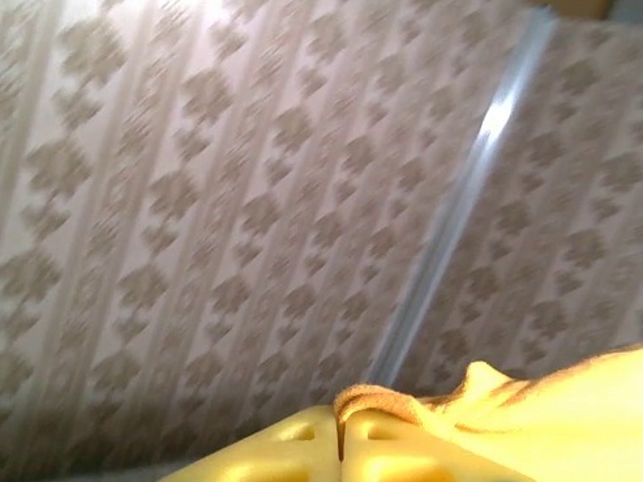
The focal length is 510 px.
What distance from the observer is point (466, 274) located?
0.994 m

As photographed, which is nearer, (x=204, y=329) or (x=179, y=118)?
(x=179, y=118)

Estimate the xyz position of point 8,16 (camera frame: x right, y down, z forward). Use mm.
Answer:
(-304, -218, 495)

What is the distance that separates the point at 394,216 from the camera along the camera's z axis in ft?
3.096

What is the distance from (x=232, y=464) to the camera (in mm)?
71

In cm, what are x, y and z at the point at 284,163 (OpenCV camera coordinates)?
(-5.4, -11.4, 75.4)

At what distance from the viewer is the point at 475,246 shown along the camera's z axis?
3.243 ft

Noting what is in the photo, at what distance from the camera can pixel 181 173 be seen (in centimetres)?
66.4

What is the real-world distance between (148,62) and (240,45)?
0.120 metres

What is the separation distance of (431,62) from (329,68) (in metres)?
0.211

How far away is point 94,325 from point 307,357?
0.404 meters

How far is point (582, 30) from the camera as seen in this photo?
89.5cm

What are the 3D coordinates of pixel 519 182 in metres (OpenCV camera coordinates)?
(0.371, -0.110, 0.942)

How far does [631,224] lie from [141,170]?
735 mm

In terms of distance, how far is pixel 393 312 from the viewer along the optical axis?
3.481ft

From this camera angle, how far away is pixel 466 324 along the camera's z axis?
97.7 cm

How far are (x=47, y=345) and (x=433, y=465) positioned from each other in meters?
0.689

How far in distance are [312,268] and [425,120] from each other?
0.327 metres

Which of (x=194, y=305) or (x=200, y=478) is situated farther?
(x=194, y=305)

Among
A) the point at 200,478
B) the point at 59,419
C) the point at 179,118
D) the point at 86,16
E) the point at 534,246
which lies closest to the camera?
the point at 200,478

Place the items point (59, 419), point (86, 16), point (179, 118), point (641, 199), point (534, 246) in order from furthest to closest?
point (534, 246) > point (641, 199) > point (59, 419) > point (179, 118) > point (86, 16)

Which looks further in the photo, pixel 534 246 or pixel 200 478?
pixel 534 246

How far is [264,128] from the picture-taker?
2.330ft
